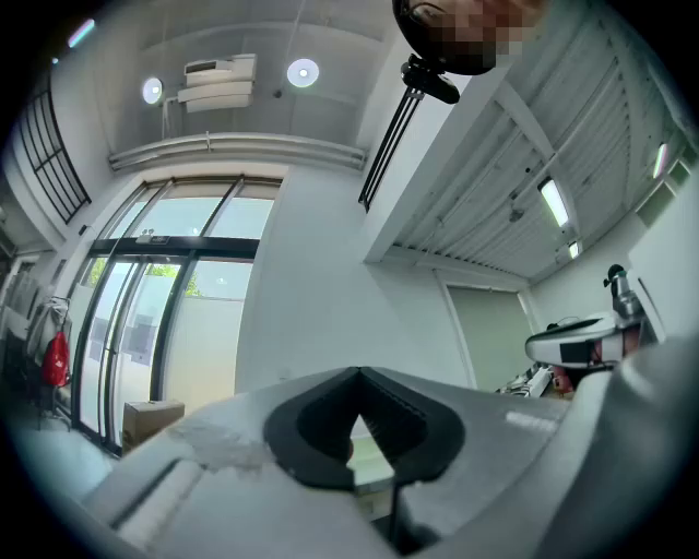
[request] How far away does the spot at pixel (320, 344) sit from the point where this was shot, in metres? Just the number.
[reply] 1.308
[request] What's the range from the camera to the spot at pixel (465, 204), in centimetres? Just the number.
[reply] 150.6
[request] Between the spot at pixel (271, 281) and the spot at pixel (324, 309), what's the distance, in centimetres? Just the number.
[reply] 57.3
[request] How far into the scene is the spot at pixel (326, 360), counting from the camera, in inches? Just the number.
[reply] 49.5
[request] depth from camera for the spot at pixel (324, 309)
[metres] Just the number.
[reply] 1.474
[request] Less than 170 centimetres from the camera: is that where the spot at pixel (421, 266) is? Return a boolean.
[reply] False
